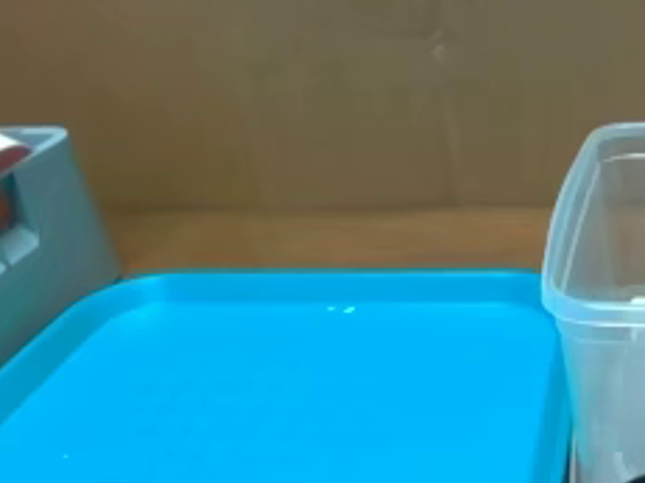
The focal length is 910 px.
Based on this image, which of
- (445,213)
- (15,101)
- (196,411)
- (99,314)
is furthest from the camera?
(15,101)

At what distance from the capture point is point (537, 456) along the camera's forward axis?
1.249 ft

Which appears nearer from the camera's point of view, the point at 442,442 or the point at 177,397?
the point at 442,442

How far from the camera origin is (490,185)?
62.7cm

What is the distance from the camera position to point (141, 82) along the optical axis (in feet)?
2.257

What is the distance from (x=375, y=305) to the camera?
20.70 inches

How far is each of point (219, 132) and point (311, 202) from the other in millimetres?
83

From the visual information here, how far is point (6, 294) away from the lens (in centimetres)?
53.6

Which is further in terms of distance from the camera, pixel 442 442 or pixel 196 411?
pixel 196 411

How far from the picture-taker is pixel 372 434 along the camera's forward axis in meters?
0.419

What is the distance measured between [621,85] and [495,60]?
0.084 meters

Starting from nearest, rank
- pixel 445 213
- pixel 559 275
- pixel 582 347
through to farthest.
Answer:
pixel 582 347 < pixel 559 275 < pixel 445 213

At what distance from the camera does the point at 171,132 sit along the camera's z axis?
69.8 centimetres

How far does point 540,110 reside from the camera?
0.589 metres

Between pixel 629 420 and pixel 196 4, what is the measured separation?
1.473 ft

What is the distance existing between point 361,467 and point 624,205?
0.600ft

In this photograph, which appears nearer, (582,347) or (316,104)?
(582,347)

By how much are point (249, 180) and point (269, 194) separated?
0.018m

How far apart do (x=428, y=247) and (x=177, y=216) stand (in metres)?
0.217

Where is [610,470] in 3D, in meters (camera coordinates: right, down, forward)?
(0.105, 0.084, 0.320)

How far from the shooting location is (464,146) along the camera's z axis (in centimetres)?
62.0

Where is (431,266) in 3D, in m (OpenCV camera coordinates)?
(0.070, 0.016, 0.567)

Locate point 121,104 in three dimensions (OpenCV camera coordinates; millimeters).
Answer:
(-144, -101, 703)
